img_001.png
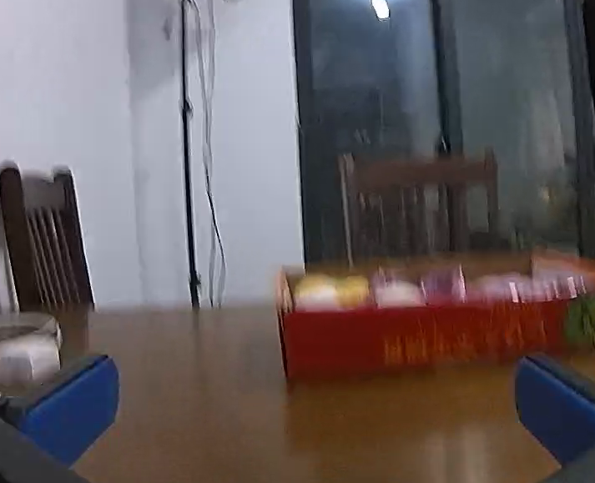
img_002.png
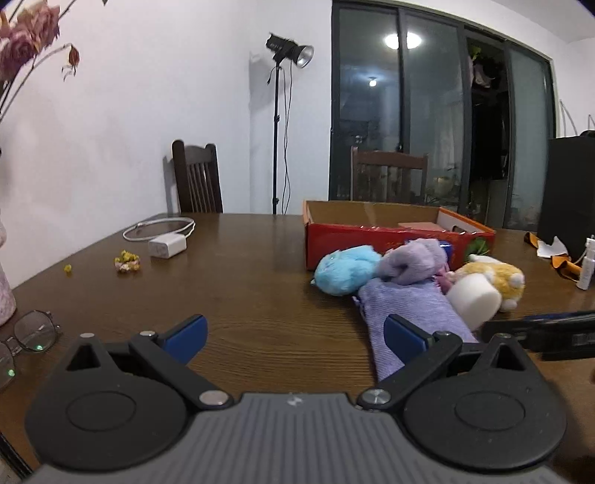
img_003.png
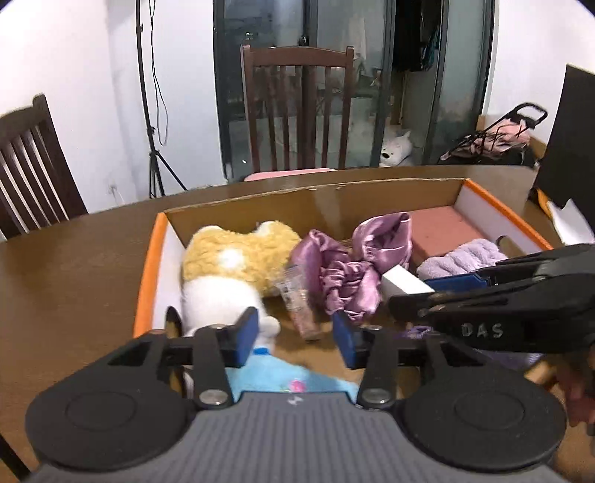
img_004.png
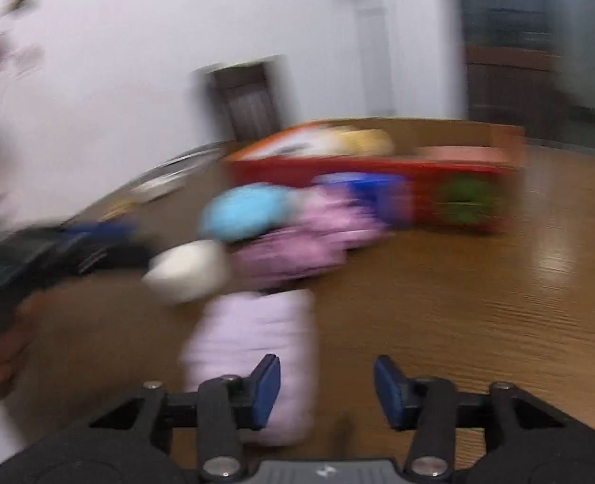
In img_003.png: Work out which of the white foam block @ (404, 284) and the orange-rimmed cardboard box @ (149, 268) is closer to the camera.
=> The orange-rimmed cardboard box
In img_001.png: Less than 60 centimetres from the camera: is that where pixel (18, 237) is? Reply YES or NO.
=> NO
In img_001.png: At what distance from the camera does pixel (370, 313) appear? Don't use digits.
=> Fifty-four centimetres
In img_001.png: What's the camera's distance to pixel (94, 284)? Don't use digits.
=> One hundred sixty-five centimetres
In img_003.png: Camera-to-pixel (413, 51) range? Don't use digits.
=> Two hundred twenty-four centimetres
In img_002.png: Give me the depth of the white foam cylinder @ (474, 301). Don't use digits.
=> Twenty-two centimetres
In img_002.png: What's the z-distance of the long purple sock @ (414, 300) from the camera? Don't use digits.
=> Twenty-four centimetres
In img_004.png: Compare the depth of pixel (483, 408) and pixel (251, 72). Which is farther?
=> Pixel (251, 72)
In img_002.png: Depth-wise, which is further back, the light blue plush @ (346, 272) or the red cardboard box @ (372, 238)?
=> The red cardboard box
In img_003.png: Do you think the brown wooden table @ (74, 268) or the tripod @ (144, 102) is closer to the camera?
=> The brown wooden table
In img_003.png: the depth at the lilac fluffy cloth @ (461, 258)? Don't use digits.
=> Twenty-one centimetres
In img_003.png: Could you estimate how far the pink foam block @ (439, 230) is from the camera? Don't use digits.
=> Twenty-six centimetres
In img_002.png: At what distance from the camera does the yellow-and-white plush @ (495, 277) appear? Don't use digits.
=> Twenty-seven centimetres
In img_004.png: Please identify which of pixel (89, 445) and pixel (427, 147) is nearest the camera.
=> Pixel (89, 445)
